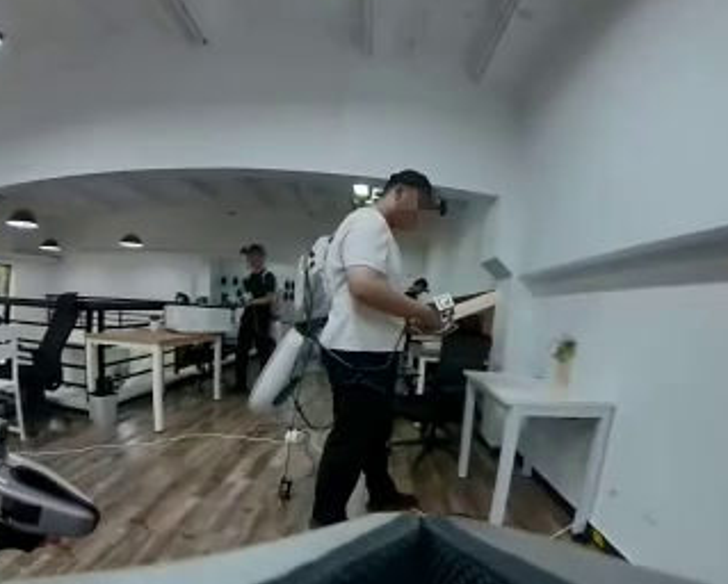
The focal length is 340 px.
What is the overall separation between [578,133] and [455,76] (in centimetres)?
147.9

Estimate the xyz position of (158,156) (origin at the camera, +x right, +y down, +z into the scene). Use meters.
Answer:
(-1.877, -1.260, 2.947)

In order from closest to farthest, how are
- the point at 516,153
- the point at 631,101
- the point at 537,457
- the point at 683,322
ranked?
the point at 683,322
the point at 631,101
the point at 537,457
the point at 516,153

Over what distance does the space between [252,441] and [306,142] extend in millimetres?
2533

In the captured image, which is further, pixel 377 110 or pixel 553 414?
pixel 377 110

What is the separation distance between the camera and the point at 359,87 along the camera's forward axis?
2877 millimetres

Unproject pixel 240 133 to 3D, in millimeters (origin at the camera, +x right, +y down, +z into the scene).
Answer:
(-1084, -1383, 2911)

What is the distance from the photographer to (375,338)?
1414 mm

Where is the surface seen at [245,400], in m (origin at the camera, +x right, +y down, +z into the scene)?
(-1.443, 1.254, 3.935)

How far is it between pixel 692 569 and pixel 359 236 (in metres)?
1.871

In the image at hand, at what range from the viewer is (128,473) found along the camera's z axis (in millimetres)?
1890

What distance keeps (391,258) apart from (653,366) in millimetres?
1258

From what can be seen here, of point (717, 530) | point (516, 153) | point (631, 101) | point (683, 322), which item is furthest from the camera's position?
point (516, 153)

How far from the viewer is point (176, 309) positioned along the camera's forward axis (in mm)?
3396

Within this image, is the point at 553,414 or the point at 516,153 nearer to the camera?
the point at 553,414

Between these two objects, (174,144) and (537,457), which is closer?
(537,457)

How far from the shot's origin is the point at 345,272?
1.374 m

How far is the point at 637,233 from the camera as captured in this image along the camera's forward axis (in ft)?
4.155

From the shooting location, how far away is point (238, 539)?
1.386m

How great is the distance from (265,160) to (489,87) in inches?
81.58

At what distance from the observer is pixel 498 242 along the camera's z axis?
8.880 feet

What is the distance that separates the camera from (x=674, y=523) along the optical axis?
2.666ft

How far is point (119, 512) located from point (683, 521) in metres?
2.660
